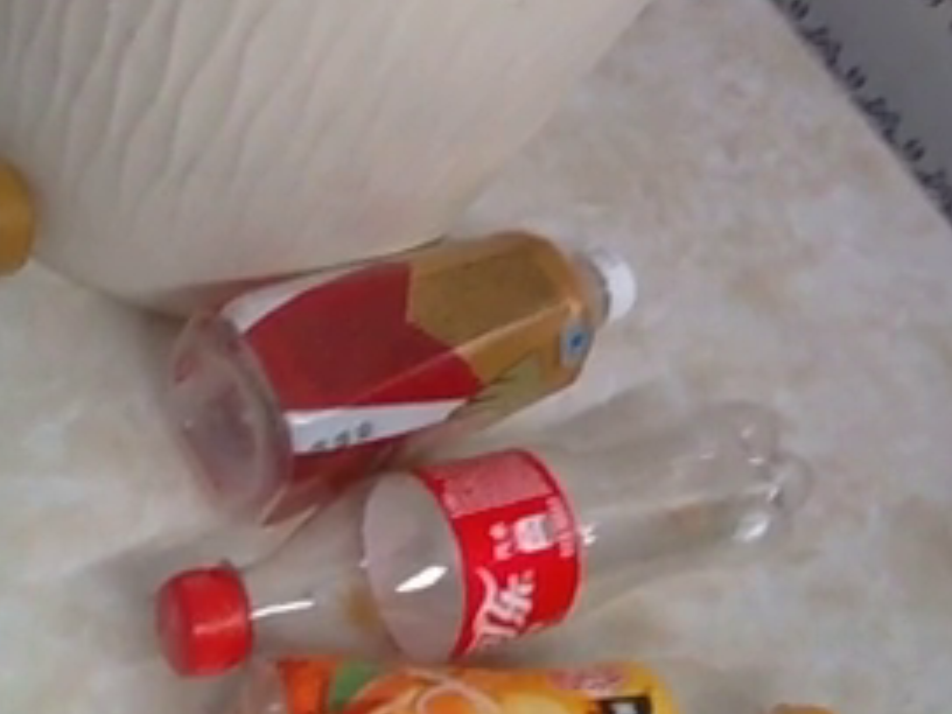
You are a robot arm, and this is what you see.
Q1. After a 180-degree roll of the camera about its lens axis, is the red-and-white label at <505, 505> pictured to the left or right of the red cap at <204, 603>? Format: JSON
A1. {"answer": "left"}

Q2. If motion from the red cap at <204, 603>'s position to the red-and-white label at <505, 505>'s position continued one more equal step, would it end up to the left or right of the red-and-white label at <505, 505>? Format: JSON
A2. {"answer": "right"}

